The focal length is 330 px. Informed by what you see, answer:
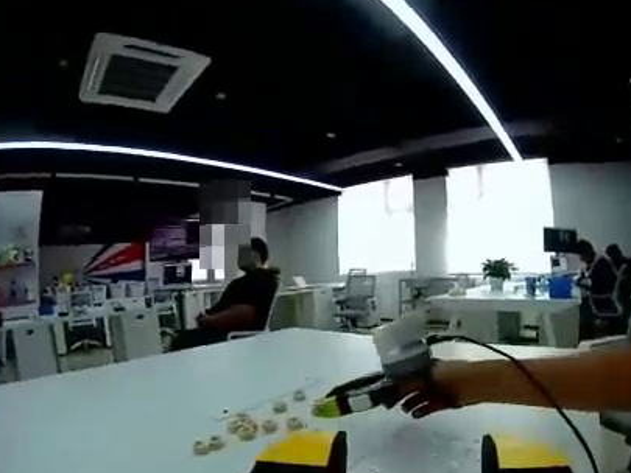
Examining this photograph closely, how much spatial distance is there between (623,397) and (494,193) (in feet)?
15.850

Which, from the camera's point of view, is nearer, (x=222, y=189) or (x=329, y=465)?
(x=329, y=465)

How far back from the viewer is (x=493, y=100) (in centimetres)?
309.8

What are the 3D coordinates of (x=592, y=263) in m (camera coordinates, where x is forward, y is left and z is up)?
(2.545, -2.855, -0.190)

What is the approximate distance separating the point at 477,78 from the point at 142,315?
3.953m

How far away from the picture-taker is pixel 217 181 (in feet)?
20.071

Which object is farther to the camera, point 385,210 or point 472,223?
point 385,210

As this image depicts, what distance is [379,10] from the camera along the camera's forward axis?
2.034 meters

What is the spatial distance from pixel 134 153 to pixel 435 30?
362.1 cm

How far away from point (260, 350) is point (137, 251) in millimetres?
5233

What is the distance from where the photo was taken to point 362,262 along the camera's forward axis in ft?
19.163

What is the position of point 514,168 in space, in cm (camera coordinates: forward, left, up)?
(423.6, -289.8, 112.7)

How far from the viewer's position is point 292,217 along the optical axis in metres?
6.972

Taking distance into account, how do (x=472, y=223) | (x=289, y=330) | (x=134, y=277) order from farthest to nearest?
(x=134, y=277) → (x=472, y=223) → (x=289, y=330)

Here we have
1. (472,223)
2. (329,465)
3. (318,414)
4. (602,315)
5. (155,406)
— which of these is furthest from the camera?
(472,223)

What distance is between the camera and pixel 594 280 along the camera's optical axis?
248.4 cm

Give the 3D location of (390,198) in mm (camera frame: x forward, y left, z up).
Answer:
(5658, -1285, 679)

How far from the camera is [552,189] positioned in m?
3.831

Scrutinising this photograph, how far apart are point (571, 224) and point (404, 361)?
4.654 m

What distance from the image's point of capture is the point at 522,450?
0.067 metres

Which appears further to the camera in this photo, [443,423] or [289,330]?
[289,330]

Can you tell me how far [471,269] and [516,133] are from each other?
2.140m

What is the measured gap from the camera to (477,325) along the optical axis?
2.643 meters
